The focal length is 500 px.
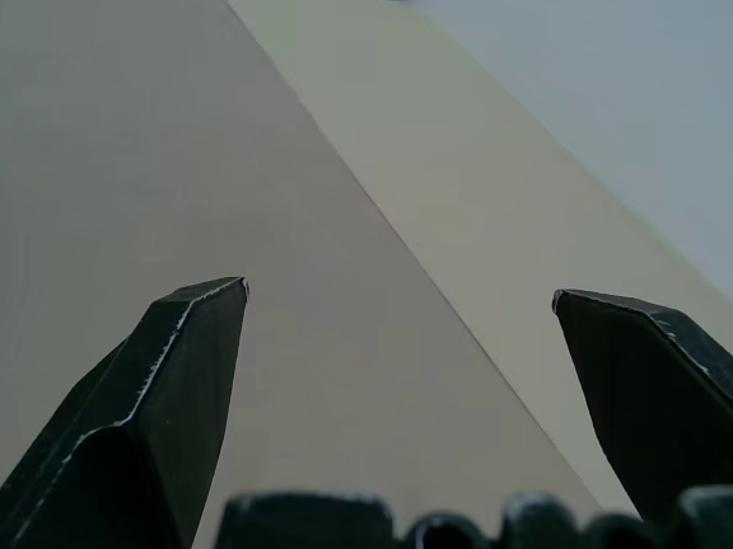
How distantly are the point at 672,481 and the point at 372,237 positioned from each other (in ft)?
0.911

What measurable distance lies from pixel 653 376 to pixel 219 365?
67 mm

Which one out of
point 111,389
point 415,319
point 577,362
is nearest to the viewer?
point 111,389

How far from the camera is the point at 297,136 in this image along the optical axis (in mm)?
383

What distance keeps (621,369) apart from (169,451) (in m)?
0.067

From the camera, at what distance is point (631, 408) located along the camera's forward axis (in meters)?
0.075

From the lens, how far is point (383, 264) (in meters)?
0.324

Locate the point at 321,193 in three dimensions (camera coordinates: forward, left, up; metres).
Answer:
(0.346, 0.031, 0.056)

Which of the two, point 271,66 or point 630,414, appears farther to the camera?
point 271,66

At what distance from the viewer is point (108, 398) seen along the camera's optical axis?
6.0 centimetres

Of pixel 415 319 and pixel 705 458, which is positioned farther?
pixel 415 319

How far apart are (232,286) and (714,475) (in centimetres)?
7.9

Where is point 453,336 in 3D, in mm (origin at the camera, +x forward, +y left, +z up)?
(305, -53, -37)

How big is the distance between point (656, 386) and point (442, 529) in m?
0.036

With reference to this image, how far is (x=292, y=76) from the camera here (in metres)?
0.447

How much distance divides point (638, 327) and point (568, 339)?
0.024m

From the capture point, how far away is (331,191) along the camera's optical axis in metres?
0.353

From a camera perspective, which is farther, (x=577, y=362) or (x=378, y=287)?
(x=378, y=287)

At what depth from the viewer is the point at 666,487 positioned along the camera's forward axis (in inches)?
2.71

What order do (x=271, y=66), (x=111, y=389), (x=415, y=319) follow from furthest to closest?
1. (x=271, y=66)
2. (x=415, y=319)
3. (x=111, y=389)

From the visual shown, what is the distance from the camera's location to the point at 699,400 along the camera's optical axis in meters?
0.063

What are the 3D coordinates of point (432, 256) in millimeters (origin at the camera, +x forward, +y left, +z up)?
(347, -45, 13)

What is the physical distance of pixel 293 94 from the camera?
42.7cm
